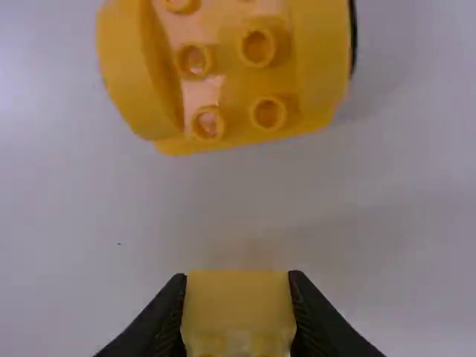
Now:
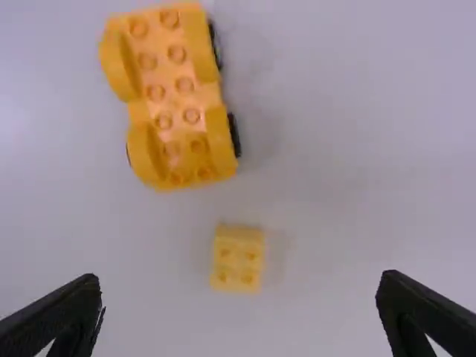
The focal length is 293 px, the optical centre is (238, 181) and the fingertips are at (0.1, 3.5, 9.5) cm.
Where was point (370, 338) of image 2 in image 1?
out of view
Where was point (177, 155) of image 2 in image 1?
[213, 73]
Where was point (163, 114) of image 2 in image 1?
out of view
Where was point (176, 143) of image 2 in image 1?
[213, 44]
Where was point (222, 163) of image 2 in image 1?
[318, 86]
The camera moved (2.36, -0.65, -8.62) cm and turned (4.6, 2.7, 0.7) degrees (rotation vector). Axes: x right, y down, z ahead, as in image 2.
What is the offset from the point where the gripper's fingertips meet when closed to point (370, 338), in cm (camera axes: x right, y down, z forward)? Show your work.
Match in image 1: out of view, so can't triangulate
Depth by eye ≈ 22.3 cm
Right of the camera ≈ 10.1 cm
Down from the camera ≈ 12.1 cm
From the fingertips = (right, down, depth) − fingertips = (10.1, 12.1, 22.3) − (0.1, 3.5, 9.5) = (10.0, 8.6, 12.8) cm
If I closed now, would that point be between the fingertips? no
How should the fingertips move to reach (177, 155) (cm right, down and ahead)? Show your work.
Match in image 1: (213, 73)
Lens distortion: small
With the camera's turn undone = (213, 73) rotated by (-4.6, -2.7, -0.7) degrees = (199, 99)
Shift in y = 99 − 155 = -56 px
Pixels from centre = 99 − 181 = -82 px
Depth = (focal length × move down − pixels from centre × move ahead) ÷ shift = (293 × (-0.65) − (-82) × (-8.62)) ÷ (-56) = (-190.45 − 706.84) ÷ (-56) = -897.29 ÷ (-56) = 16.0 cm
Right of the camera = (x − centre x) × depth ÷ focal length = (177 − 238) × 16.0 ÷ 293 = -3.3 cm
Down from the camera = (y − centre y) × depth ÷ focal length = (155 − 181) × 16.0 ÷ 293 = -1.4 cm
From the fingertips = (right, down, depth) − fingertips = (-3.3, -1.4, 16.0) − (0.1, 3.5, 9.5) = (-3.4, -4.9, 6.5) cm
If I closed now, would that point be between the fingertips? no
